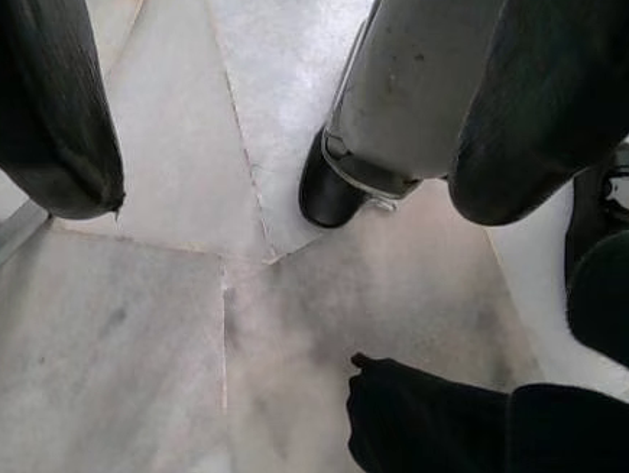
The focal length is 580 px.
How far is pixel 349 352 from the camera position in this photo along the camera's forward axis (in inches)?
23.34

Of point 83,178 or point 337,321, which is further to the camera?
point 337,321

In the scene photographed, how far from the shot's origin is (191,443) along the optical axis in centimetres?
58.0

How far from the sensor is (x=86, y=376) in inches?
22.69

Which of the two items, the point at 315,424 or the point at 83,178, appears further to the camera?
the point at 315,424

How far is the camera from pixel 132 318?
582 millimetres

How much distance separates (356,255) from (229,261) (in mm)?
131

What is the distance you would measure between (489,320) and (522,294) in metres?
0.044

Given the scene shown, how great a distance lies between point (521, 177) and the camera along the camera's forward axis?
0.089m

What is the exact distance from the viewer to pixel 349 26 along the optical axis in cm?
61.7

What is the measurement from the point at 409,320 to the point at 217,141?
0.885ft

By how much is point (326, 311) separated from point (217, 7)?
0.335m

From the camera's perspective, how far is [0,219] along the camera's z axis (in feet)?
1.909

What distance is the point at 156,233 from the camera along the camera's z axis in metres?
0.587

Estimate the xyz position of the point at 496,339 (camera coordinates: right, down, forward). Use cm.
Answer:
(18.5, 10.5, 60.0)

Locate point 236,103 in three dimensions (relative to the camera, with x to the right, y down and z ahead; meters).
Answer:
(-0.081, -0.137, 0.599)
